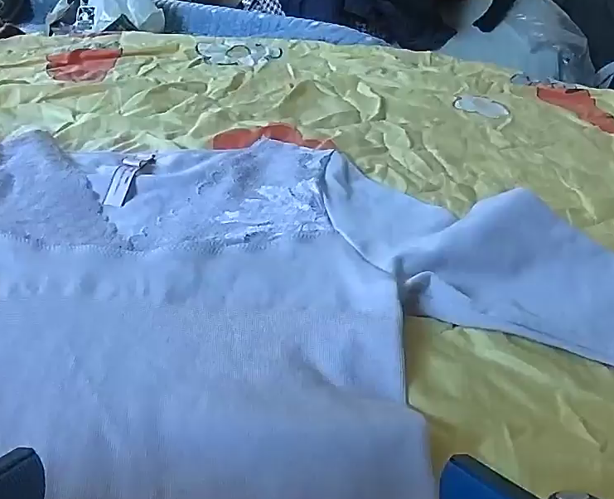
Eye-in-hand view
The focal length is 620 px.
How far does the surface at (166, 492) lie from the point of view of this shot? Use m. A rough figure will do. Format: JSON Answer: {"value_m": 0.20}
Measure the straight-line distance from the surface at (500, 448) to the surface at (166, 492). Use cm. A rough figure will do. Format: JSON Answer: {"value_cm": 14}
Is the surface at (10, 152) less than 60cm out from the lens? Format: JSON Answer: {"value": true}
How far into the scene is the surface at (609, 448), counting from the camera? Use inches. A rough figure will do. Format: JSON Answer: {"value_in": 10}
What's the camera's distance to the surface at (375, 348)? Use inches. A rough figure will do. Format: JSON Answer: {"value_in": 11}
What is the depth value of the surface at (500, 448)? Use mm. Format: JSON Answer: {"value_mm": 240}
